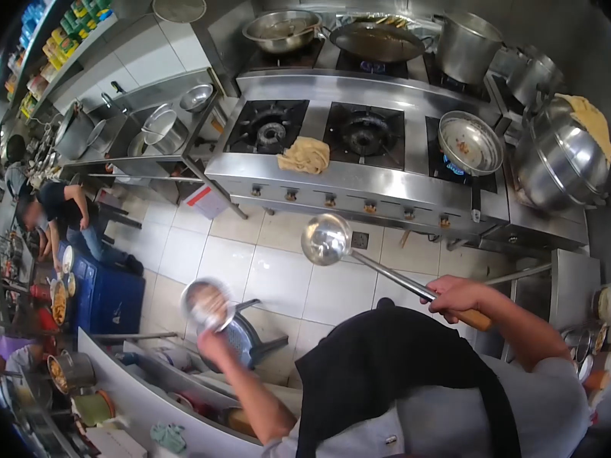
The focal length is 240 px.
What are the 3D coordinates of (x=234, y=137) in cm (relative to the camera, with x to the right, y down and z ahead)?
(-29.7, -37.8, 89.6)

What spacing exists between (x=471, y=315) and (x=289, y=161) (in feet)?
2.310

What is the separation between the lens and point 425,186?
29.25 inches

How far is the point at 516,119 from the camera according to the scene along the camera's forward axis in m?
0.623

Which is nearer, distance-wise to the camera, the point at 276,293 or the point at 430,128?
the point at 430,128

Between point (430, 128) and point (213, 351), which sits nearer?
point (213, 351)

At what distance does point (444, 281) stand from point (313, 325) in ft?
3.596

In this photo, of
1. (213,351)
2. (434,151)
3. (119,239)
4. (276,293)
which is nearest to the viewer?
(213,351)

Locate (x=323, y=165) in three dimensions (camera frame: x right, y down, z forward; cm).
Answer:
(6.0, -21.3, 76.5)

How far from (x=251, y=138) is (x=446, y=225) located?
88.8cm

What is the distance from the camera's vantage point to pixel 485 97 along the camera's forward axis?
66.7cm

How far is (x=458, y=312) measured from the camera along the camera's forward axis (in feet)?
1.091

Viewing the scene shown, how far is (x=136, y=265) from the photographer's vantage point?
1591mm

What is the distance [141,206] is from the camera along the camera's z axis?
6.051ft

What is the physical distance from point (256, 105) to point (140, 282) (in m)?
1.678

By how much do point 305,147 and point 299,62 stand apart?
43.8 cm

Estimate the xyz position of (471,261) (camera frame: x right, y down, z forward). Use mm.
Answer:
(1099, 222, 1271)

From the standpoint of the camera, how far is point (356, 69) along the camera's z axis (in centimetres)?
86.6

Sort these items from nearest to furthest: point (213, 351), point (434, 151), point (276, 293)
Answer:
1. point (213, 351)
2. point (434, 151)
3. point (276, 293)

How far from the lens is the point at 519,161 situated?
65.5 cm

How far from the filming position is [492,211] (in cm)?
77.6

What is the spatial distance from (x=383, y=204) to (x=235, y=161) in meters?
0.586
